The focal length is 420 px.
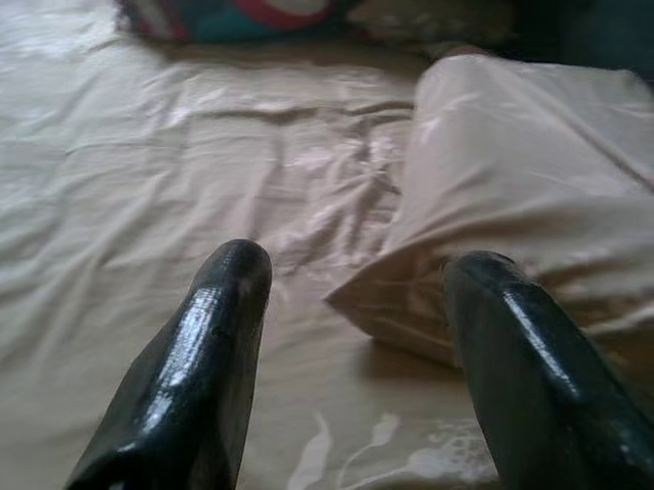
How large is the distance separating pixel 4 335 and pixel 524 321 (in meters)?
0.413

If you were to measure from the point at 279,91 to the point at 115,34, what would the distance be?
369 mm

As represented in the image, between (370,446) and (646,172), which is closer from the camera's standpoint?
(370,446)

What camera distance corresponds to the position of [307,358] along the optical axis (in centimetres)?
36.8

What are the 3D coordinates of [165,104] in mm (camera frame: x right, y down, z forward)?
(-258, -221, 654)

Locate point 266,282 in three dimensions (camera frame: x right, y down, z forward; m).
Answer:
(-0.014, 0.009, 0.095)

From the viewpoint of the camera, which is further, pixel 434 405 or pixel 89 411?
pixel 434 405

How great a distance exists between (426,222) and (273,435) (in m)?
0.227

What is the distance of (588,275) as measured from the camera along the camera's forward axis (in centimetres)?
34.0

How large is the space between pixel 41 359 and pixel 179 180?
26.6cm

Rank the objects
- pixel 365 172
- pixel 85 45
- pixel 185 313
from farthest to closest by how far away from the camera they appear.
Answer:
pixel 85 45 > pixel 365 172 > pixel 185 313

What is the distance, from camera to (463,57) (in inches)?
28.85

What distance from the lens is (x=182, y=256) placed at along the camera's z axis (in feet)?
1.412

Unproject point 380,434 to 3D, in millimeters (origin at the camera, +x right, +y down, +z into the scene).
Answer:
(44, 155, 329)

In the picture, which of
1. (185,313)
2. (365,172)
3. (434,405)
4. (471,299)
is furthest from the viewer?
(365,172)

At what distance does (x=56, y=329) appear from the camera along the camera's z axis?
0.352m

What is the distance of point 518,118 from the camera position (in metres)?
0.557

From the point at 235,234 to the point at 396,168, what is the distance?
11.40 inches

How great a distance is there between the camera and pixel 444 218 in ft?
1.235

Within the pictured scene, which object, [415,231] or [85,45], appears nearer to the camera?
[415,231]

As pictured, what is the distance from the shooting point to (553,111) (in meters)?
0.573

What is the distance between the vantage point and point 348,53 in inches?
35.79

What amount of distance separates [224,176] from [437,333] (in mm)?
343
